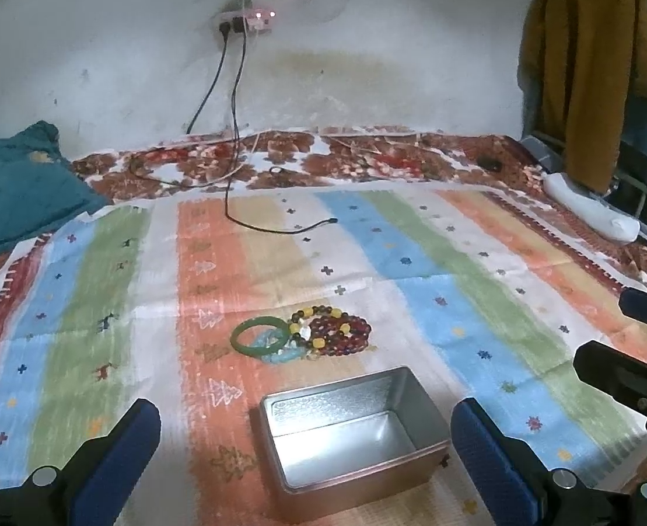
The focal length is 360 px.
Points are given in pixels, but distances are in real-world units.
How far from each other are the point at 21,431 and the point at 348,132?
3.793ft

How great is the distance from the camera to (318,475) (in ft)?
0.882

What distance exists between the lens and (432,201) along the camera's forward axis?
0.876 metres

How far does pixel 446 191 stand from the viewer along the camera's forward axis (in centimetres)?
95.7

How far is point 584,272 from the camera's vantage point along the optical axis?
0.656 m

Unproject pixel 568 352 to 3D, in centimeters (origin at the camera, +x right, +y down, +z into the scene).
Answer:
(36.5, 12.0, 42.8)

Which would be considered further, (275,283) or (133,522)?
(275,283)

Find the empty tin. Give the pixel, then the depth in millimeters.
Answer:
(352, 438), 306 millimeters

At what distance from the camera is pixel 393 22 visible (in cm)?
100.1

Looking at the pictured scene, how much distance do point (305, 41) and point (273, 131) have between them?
319 mm

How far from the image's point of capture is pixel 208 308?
18.17 inches

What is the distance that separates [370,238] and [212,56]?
2.510ft

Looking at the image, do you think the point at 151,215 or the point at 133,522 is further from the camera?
the point at 151,215

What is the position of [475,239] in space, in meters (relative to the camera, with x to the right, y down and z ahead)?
(0.321, -0.055, 0.714)

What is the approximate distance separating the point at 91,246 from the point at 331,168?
25.89 inches

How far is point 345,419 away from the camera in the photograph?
1.048 feet

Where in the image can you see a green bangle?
(259, 336)

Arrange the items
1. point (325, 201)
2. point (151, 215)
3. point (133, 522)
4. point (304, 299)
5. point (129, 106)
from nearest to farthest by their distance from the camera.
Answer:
1. point (133, 522)
2. point (304, 299)
3. point (151, 215)
4. point (325, 201)
5. point (129, 106)

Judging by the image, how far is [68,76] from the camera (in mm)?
794
